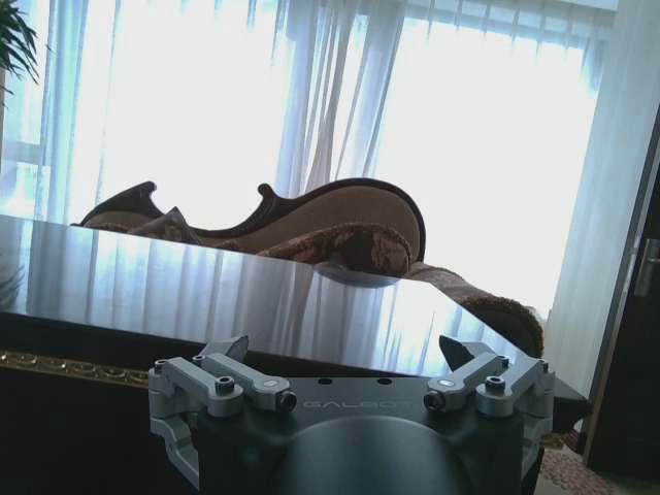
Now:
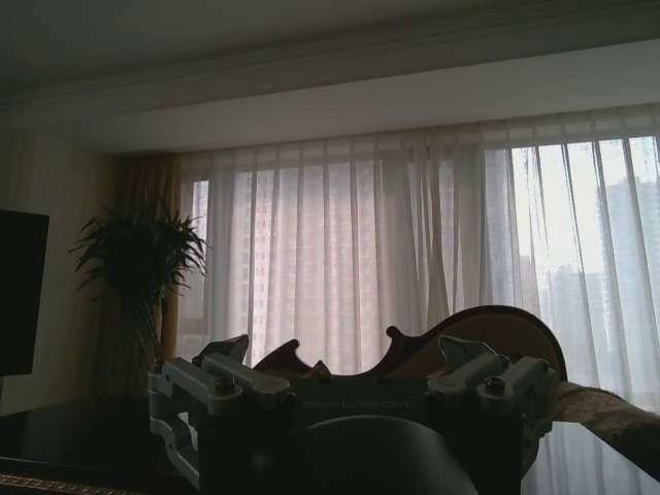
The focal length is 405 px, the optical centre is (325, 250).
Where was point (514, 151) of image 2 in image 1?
[434, 22]
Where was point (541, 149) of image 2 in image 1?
[462, 28]
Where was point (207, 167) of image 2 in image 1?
out of view
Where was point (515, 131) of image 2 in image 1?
[440, 1]
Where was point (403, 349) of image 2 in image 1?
[274, 210]
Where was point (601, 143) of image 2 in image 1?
[518, 38]
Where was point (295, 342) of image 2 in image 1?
[151, 185]
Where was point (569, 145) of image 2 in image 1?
[488, 31]
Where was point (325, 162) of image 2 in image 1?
out of view
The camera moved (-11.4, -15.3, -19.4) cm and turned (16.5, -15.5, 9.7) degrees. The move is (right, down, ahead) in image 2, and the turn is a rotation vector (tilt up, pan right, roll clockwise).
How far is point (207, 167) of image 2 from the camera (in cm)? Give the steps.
Match in image 1: out of view, so can't triangulate
Depth ≈ 325.0 cm
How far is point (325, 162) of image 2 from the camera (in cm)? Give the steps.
Match in image 1: out of view, so can't triangulate
Depth ≈ 299.7 cm
